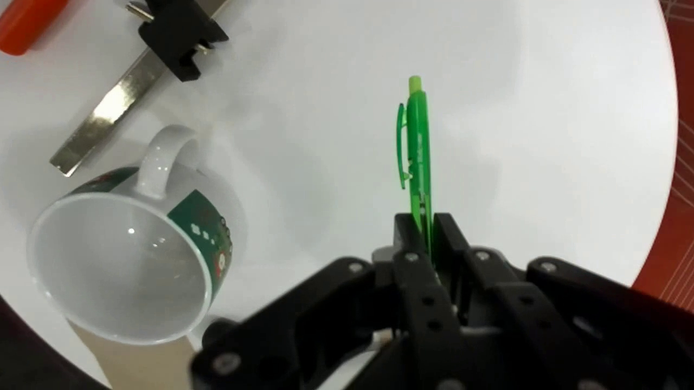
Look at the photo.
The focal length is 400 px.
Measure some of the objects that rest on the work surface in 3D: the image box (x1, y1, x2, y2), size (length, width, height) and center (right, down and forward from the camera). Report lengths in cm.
white mug: [28, 125, 232, 345]; [13.1, 11.5, 8.5]; [-13.2, 2.9, 28.9] cm

